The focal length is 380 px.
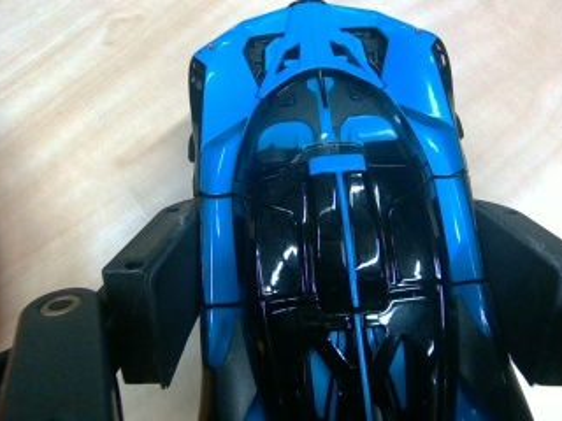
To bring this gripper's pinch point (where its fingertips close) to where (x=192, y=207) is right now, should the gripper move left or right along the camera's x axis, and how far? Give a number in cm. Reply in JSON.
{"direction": "left", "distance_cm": 3.5}

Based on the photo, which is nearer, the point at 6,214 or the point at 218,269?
the point at 218,269

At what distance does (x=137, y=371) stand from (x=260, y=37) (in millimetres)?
77

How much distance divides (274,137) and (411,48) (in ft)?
0.13

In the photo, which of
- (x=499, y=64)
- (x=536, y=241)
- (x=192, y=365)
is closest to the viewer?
(x=536, y=241)

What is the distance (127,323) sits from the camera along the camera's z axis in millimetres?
67

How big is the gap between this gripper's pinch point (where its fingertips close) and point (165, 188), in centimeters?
7.8

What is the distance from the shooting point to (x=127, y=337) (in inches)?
2.66

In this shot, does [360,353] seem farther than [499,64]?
No

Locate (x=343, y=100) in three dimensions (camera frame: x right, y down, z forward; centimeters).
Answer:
(1.4, -2.4, 8.4)

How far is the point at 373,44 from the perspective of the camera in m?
0.09

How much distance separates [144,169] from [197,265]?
0.09 metres

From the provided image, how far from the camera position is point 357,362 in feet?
0.23

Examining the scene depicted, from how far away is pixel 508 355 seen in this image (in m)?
0.07

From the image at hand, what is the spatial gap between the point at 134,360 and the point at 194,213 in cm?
3.1

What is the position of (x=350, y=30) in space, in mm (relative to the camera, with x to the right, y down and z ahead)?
(17, -43, 91)

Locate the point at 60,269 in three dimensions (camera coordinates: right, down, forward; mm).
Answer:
(-86, 23, 152)

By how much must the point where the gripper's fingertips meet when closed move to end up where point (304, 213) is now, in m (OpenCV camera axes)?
(-0.011, -0.007, -0.036)

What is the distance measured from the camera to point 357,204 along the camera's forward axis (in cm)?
7.5

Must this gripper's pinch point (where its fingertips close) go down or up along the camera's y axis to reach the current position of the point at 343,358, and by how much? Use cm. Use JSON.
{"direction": "down", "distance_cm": 2.0}

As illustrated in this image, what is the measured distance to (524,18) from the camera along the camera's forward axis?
16.4cm

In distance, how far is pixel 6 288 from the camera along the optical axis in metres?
0.15

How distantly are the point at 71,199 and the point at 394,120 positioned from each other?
13.6 cm

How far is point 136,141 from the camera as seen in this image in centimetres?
16.5

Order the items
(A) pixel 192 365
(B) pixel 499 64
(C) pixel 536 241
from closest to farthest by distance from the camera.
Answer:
(C) pixel 536 241, (A) pixel 192 365, (B) pixel 499 64

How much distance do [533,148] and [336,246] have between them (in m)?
0.12
